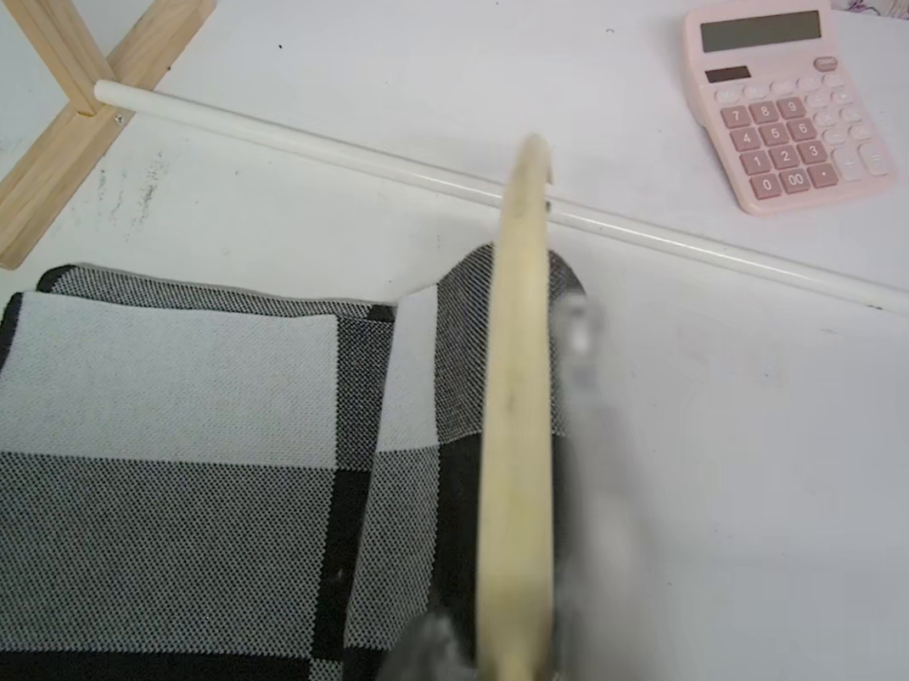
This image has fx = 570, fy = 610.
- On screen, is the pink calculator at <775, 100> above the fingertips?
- yes
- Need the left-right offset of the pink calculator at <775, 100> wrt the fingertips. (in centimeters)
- right 18.6 centimeters
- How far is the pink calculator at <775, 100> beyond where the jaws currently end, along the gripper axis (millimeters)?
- 353 millimeters
